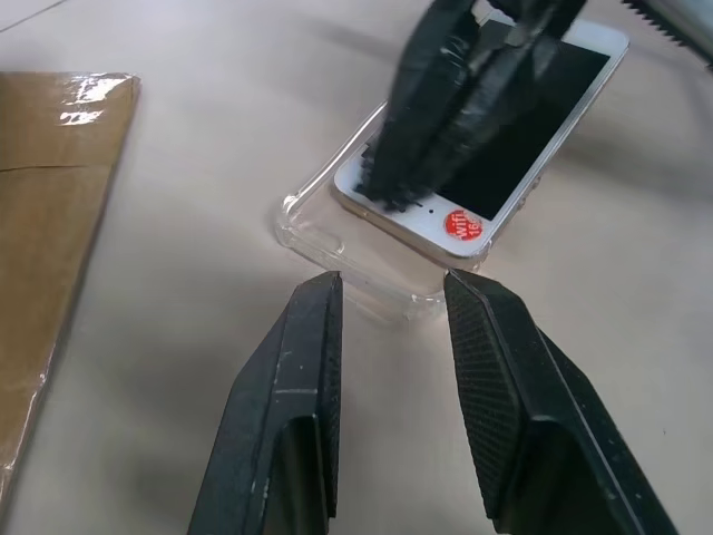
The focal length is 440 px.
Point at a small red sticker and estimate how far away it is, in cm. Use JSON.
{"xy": [464, 225], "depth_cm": 12.4}
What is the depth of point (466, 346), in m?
0.09
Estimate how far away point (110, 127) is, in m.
0.15
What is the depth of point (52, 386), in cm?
11.0
